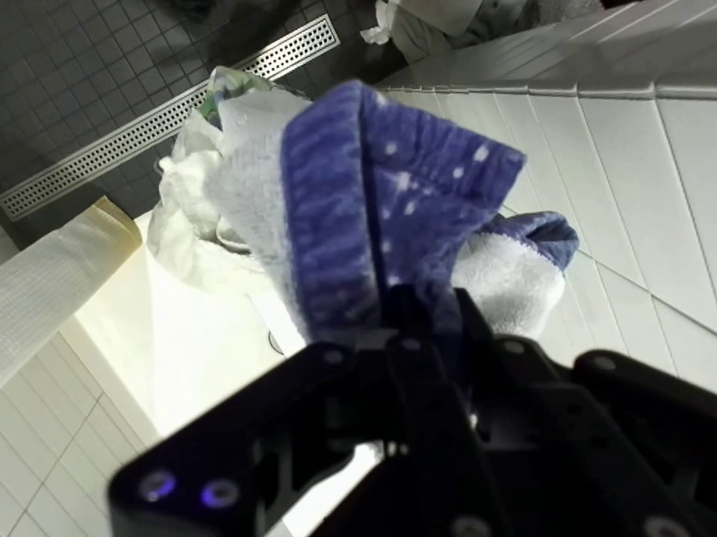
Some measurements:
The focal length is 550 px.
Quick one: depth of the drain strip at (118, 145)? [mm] 1327 mm
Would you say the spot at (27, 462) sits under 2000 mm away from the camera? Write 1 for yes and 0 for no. 1
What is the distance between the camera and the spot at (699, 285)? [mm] 303 mm
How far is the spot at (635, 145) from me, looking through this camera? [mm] 299 mm
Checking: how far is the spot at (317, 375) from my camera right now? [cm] 11.3 cm
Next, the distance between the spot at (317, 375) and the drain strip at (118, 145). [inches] 54.6 in
